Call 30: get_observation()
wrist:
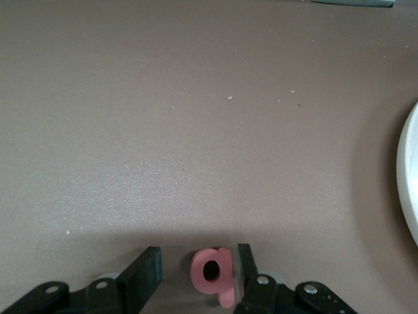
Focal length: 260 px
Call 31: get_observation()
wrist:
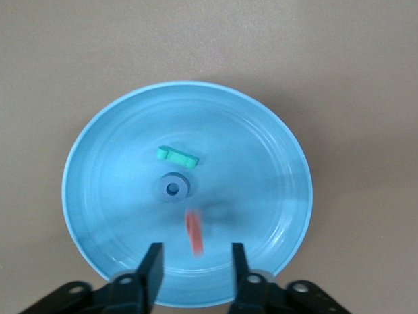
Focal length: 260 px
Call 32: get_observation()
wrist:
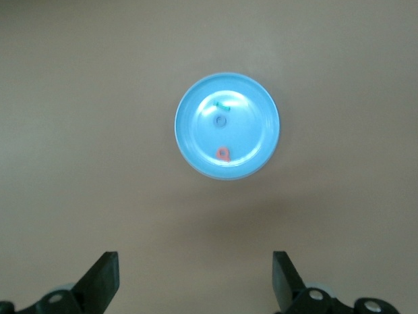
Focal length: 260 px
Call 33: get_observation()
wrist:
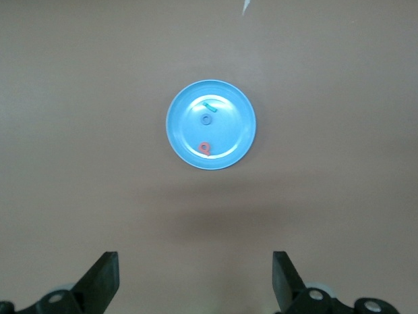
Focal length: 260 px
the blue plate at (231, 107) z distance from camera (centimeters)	58.3
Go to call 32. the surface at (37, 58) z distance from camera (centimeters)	53.9
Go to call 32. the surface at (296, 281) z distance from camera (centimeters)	11.5
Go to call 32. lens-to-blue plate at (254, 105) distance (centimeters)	49.1
